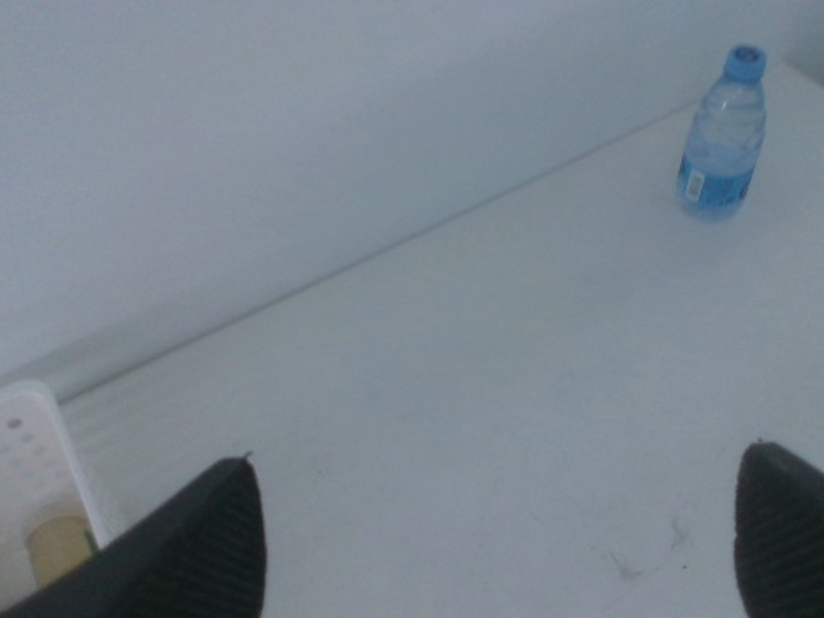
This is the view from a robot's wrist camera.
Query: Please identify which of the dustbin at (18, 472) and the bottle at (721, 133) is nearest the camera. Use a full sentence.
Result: Between the dustbin at (18, 472) and the bottle at (721, 133), the lens is nearest to the dustbin.
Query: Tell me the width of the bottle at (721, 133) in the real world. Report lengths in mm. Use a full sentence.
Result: A gripper closing on the bottle at (721, 133) needs an opening of about 64 millimeters.
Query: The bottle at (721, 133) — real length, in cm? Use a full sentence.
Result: The longest side of the bottle at (721, 133) is approximately 15 centimeters.
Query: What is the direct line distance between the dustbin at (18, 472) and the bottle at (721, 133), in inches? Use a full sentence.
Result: The estimated distance from the bottle at (721, 133) to the dustbin at (18, 472) is 24 inches.
